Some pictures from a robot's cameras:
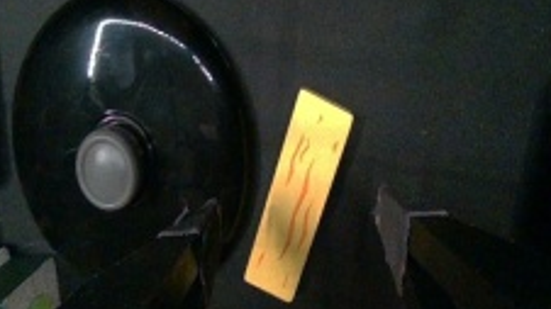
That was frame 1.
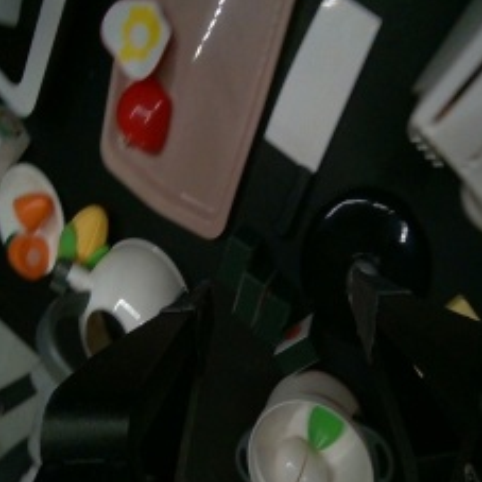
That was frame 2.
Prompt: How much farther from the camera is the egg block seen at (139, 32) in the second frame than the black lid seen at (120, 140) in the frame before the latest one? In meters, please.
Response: 0.143

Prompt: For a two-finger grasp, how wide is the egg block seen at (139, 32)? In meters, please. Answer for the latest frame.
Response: 0.055

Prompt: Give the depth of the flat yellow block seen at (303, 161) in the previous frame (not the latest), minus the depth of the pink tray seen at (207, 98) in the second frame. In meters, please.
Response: -0.145

